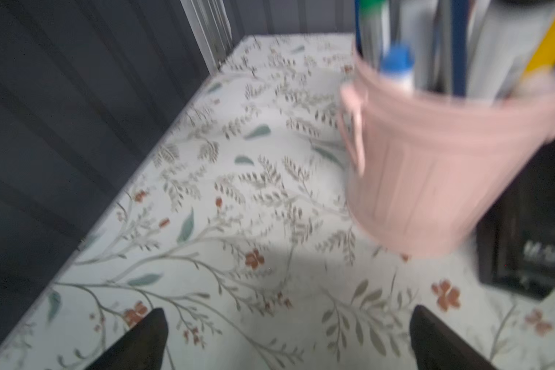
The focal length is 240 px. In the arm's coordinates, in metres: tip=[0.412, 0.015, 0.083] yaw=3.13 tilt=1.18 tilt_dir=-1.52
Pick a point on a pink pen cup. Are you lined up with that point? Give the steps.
Pink pen cup: pixel (438, 152)
Where the gripper would land if lowered vertically: (302, 349)
Error right in the image ~ 0.065 m
Error up in the image ~ 0.048 m
Image right, in the arm's axes = (cos(yaw), sin(yaw)) = (cos(3.13), sin(3.13)) = (-1.000, 0.012)
Image up, in the arm's axes = (-sin(yaw), cos(yaw)) = (-0.012, -1.000)
Move = error right * image right + error up * image up = 0.065 * (-1.000, 0.012) + 0.048 * (-0.012, -1.000) = (-0.066, -0.047) m
Goal = tip + move = (0.412, 0.015) + (-0.066, -0.047) = (0.346, -0.032) m
Length of the move = sqrt((-0.066)**2 + (-0.047)**2) = 0.081 m
Lined up (within 0.02 m)? 0.081 >= 0.02, so no
